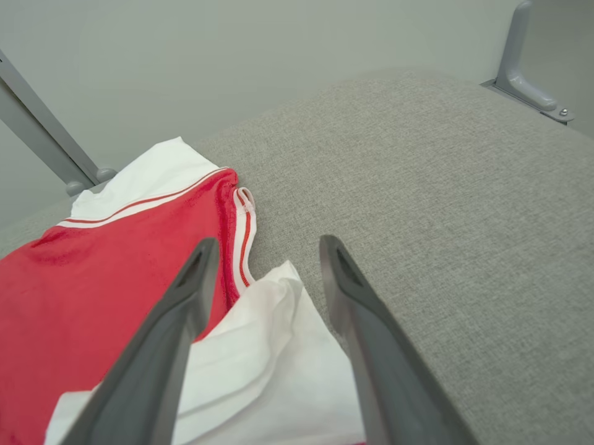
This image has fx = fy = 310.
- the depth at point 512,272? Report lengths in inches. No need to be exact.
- 7 in
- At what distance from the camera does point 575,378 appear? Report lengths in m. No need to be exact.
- 0.14 m
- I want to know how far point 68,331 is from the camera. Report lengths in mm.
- 182 mm
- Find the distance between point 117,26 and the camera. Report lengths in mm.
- 435 mm
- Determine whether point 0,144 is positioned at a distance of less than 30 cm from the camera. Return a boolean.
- false
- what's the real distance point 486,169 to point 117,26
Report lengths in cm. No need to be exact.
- 53 cm
